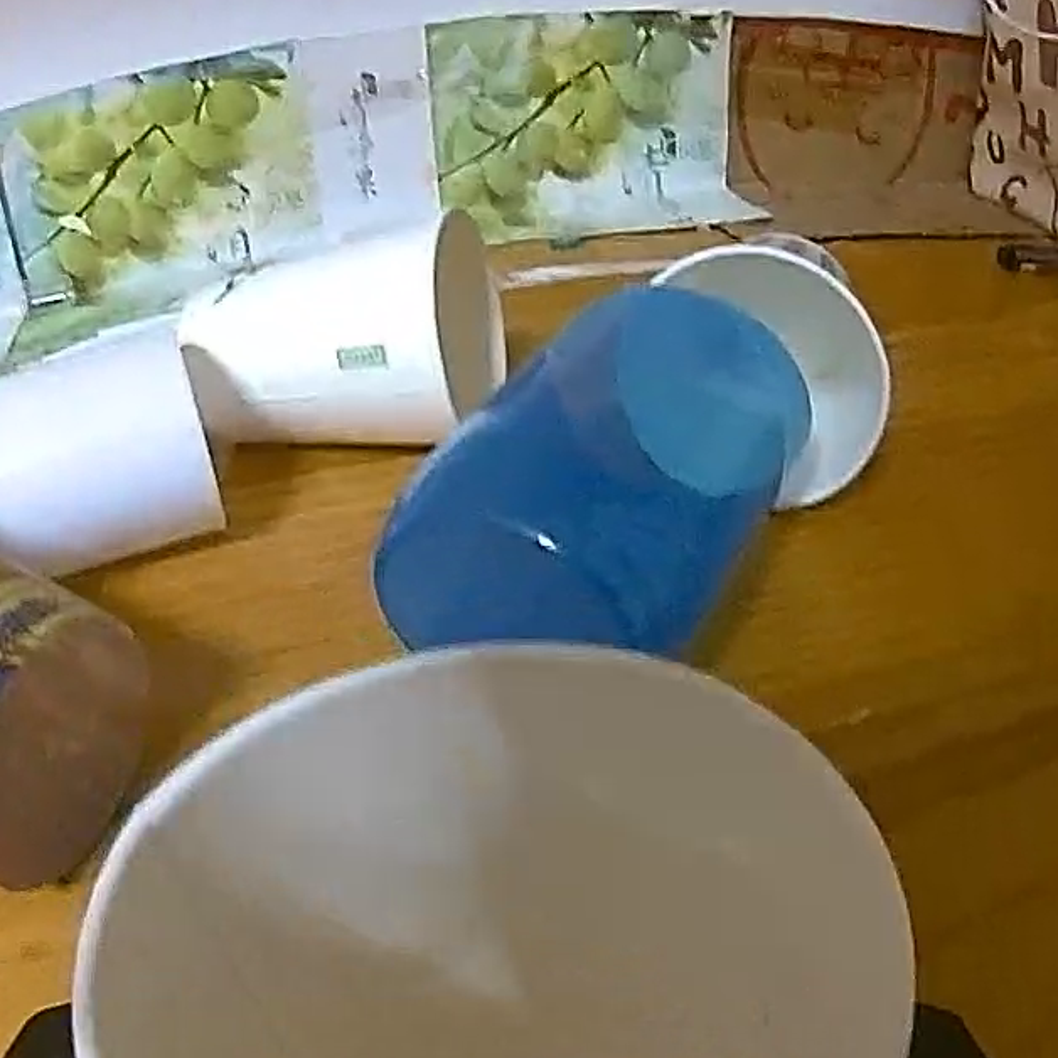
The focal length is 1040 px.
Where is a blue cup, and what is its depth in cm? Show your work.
Location: (605, 494)
Opposite edges: (469, 417), (734, 572)
Size in the image = sqrt((734 - 469)^2 + (572 - 417)^2) = 307 px
Actual size ≈ 6.4 cm
Depth = focal length * actual size / size in the image = 1040 * 6.4 / 307 = 21.7 cm
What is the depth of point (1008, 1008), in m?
0.154
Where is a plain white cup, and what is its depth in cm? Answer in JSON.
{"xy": [492, 988], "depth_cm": 8.8}
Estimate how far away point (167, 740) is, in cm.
22.0
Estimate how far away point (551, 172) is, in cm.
48.3
